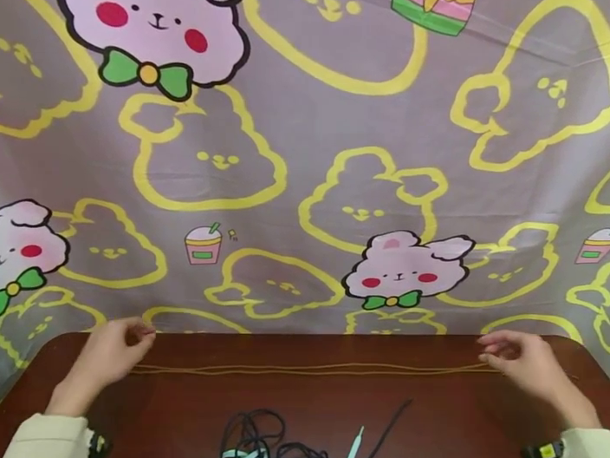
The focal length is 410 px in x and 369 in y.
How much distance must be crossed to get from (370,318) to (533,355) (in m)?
0.27

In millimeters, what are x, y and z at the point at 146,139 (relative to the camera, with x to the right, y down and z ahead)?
(-197, -124, 521)

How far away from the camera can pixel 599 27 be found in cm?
48.2

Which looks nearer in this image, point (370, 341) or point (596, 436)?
point (596, 436)

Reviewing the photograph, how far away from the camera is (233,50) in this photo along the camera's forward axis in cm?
44.5

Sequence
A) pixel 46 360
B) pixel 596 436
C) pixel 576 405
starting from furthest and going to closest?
pixel 46 360 > pixel 576 405 > pixel 596 436

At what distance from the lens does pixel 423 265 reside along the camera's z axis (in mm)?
633

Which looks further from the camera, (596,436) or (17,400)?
(17,400)

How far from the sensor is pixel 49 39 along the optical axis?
451 millimetres

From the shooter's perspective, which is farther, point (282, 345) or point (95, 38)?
point (282, 345)

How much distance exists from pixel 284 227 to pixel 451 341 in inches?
17.50

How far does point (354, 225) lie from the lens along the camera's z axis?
0.58 m

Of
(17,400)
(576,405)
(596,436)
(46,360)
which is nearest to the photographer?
(596,436)

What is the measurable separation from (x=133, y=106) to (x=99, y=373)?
360 mm

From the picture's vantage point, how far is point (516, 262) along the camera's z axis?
0.63 metres

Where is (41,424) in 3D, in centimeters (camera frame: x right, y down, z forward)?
(-28.5, 23.6, 43.2)

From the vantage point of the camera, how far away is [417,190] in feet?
1.78

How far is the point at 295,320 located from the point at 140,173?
39.0 centimetres

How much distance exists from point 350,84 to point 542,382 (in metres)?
0.47

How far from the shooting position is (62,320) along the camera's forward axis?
743 millimetres

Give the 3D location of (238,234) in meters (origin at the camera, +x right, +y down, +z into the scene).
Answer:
(-0.101, 0.010, 0.622)

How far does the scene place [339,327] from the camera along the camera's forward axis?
2.469ft

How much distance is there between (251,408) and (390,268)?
1.041 ft
